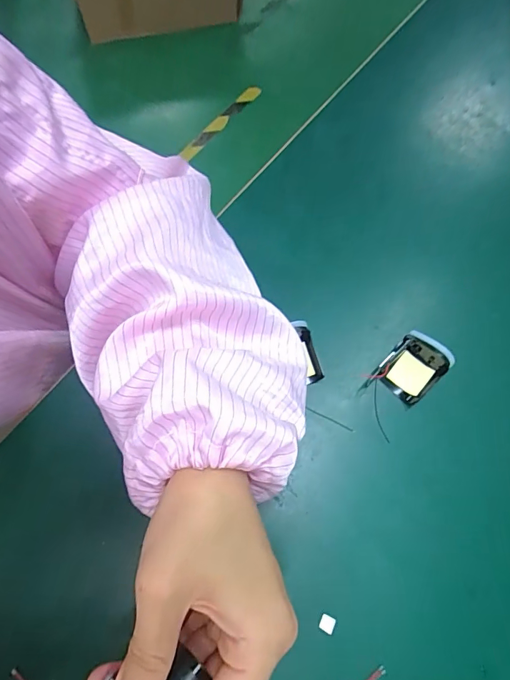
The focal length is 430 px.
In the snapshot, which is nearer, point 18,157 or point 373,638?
point 18,157

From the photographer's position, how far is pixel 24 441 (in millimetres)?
298

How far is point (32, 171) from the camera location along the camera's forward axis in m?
0.214

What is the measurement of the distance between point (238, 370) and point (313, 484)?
11.4 cm

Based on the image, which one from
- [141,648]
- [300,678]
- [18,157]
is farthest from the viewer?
[300,678]

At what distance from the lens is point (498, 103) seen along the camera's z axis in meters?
0.379

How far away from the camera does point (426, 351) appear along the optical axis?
0.304m

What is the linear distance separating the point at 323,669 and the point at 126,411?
19.0 cm

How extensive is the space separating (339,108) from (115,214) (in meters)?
0.258

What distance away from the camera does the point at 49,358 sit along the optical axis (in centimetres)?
30.1

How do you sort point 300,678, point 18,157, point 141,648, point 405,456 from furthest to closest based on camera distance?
point 405,456 > point 300,678 > point 18,157 > point 141,648

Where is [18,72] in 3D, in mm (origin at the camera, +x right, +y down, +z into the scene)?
(-111, -126, 201)

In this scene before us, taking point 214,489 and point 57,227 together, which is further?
point 57,227

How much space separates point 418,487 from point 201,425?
0.180 meters

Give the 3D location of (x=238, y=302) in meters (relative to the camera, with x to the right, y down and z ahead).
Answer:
(-0.009, -0.022, 0.245)

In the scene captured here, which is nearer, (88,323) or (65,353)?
(88,323)

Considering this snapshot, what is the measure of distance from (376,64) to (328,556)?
436mm

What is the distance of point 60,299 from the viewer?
32.1 cm

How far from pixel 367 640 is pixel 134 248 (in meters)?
0.266

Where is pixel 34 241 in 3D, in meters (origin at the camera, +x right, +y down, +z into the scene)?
(-0.128, -0.057, 0.248)

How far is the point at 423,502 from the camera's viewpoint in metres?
0.289

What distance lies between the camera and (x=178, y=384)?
191 mm

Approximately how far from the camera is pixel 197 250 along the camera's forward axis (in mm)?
259
